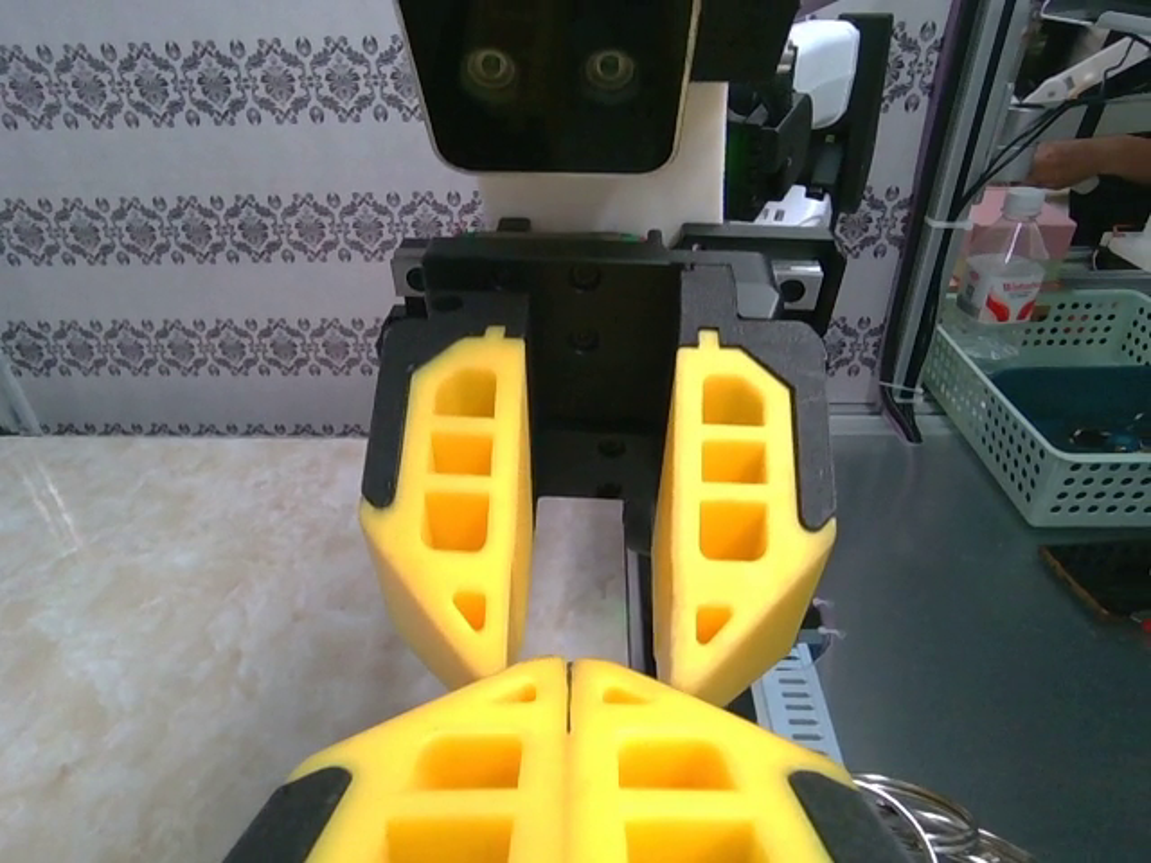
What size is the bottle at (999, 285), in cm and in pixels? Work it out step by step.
True span ≈ 16.5 cm
Endpoints: (973, 358), (1034, 189)
Apparent span = √((1034 - 973)² + (358 - 189)²) = 180 px
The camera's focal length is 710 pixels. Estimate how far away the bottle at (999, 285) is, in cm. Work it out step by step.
Depth = focal length × true span / apparent span = 710 × 16.5 / 180 = 65.1 cm
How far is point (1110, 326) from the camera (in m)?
0.82
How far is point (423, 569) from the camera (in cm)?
10.9
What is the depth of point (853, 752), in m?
0.44
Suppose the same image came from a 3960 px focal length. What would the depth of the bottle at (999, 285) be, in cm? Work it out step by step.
Depth = focal length × true span / apparent span = 3960 × 16.5 / 180 = 363.0 cm
